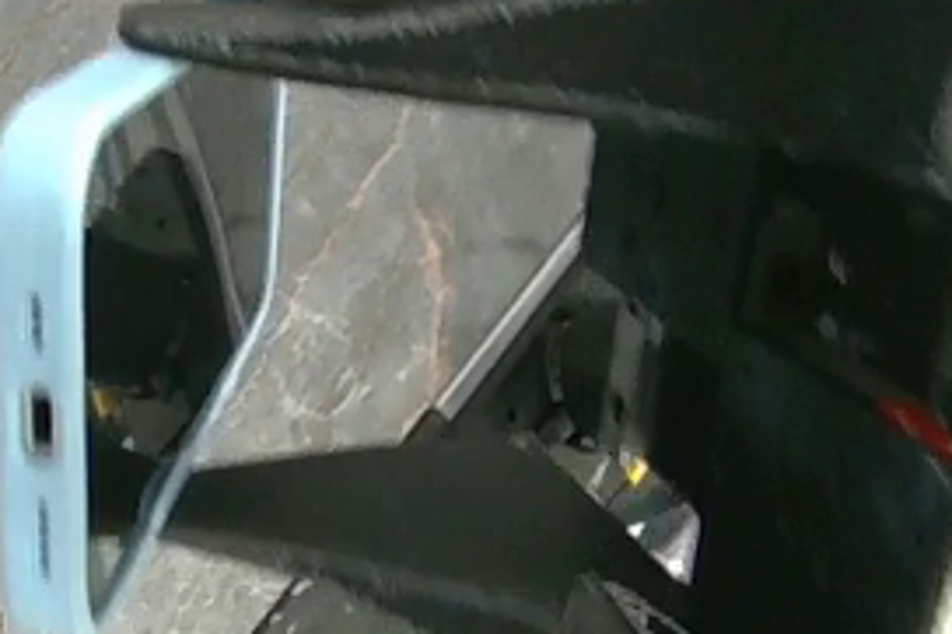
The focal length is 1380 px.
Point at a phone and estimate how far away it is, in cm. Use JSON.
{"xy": [141, 162], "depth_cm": 19.0}
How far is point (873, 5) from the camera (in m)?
0.138
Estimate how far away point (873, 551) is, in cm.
16.6
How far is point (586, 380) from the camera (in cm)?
58.3
